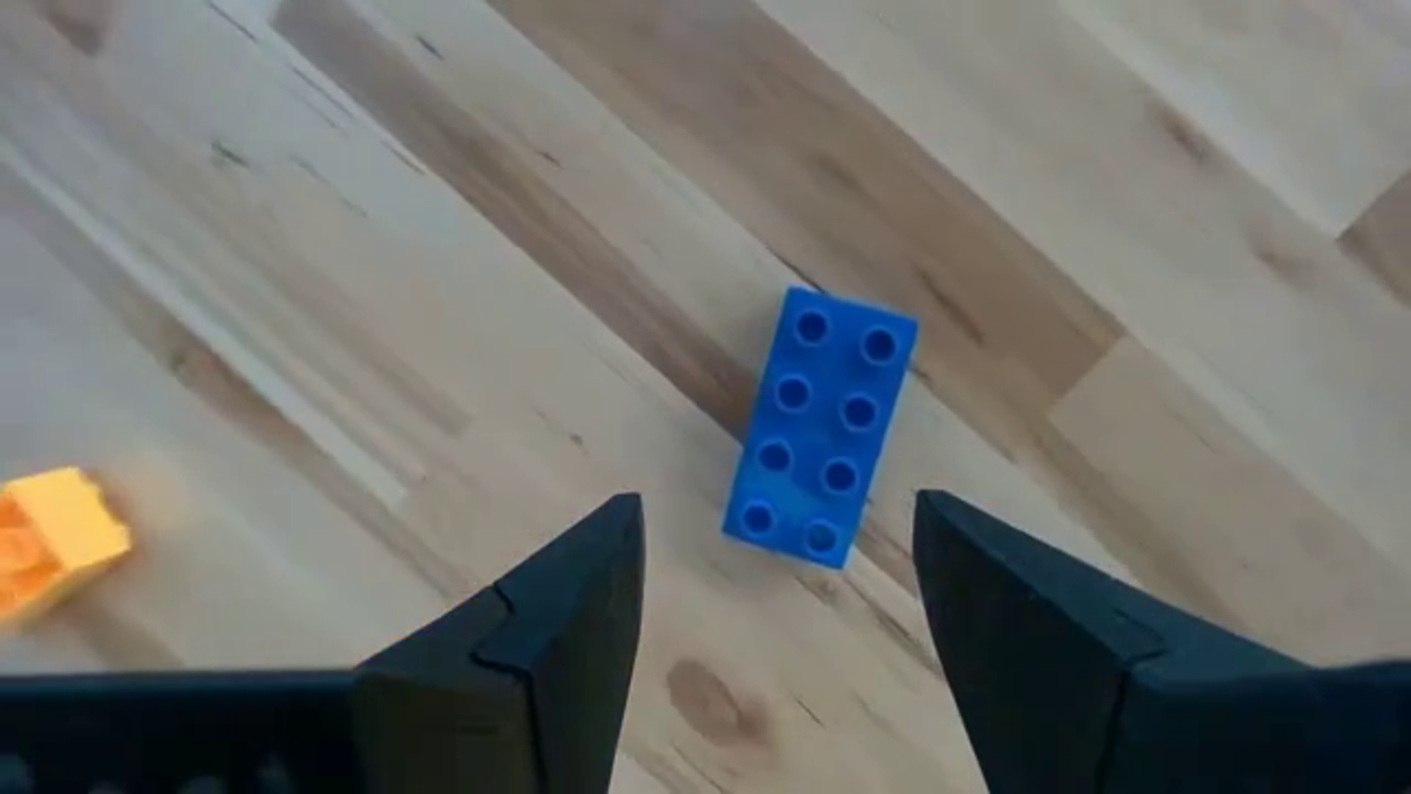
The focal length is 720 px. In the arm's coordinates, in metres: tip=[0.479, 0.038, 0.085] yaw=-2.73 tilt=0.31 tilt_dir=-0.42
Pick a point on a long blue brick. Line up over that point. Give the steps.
Long blue brick: pixel (816, 426)
Where the gripper would land: (818, 442)
Gap right in the picture ≈ -0.001 m
Gap up in the picture ≈ 0.004 m
Picture right, in the arm's axes = (cos(yaw), sin(yaw)) = (cos(-2.73), sin(-2.73)) = (-0.916, -0.400)
Picture up, in the arm's axes = (-sin(yaw), cos(yaw)) = (0.400, -0.916)
Move = gap right * picture right + gap up * picture up = -0.001 * (-0.916, -0.400) + 0.004 * (0.400, -0.916) = (0.003, -0.003) m
Goal = tip + move = (0.479, 0.038) + (0.003, -0.003) = (0.482, 0.035) m
Length of the move = sqrt(0.003^2 + (-0.003)^2) = 0.004 m
Lined up already (within 0.02 m)? 0.004 < 0.02, so yes
